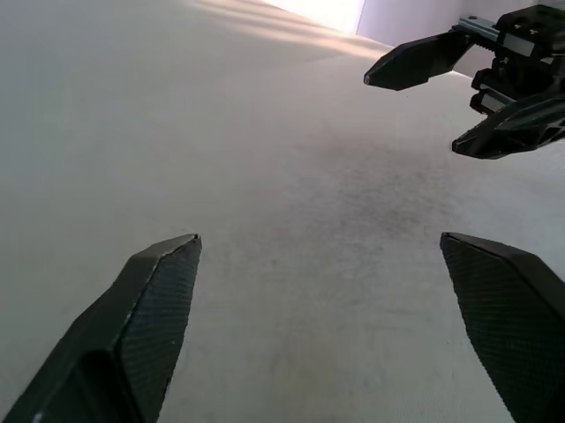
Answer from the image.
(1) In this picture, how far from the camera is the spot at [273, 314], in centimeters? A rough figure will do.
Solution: 17 centimeters or so.
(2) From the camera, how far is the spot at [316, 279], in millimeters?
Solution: Depth: 192 millimeters.
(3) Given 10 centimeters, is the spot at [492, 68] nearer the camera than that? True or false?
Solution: False
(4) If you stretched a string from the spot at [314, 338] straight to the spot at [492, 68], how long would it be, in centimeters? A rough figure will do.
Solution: The distance is about 20 centimeters.
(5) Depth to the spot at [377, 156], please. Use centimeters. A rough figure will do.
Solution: Maybe 31 centimeters.
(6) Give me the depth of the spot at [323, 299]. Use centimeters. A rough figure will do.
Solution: About 18 centimeters from the camera.
